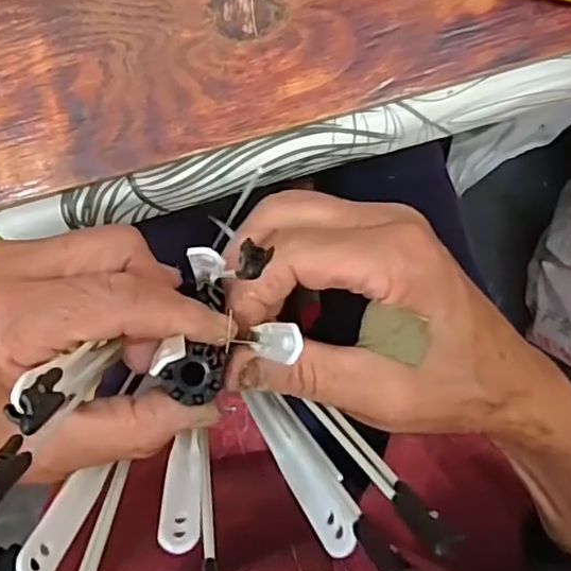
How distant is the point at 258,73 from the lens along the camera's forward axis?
0.262m

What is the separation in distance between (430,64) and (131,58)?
0.134 m

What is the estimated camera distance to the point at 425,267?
0.227 m

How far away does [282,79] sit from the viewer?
26.3 centimetres

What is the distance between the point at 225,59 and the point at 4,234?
0.138 meters

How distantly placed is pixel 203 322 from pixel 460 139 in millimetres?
733

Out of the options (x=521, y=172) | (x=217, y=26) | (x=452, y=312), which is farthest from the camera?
(x=521, y=172)

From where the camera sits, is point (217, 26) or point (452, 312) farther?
point (217, 26)

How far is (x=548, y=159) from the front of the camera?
1.062 metres

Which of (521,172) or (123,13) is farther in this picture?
(521,172)

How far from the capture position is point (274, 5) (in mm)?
259

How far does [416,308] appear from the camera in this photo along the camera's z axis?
229 millimetres

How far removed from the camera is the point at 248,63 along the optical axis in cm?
26.2

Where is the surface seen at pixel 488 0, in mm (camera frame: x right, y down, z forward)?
(89, -128, 265)

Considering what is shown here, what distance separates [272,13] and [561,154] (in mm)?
923

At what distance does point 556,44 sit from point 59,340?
241mm

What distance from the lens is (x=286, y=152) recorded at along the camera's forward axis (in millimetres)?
286

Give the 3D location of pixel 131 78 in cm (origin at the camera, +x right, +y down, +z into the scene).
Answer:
(-7.2, -9.6, 26.0)

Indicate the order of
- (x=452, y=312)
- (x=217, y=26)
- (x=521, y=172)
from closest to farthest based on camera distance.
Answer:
(x=452, y=312), (x=217, y=26), (x=521, y=172)

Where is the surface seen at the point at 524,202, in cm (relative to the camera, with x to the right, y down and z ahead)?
(39.3, -15.3, 107.8)

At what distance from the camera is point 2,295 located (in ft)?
0.623

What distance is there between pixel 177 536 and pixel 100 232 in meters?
0.101

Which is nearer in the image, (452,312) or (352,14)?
(452,312)
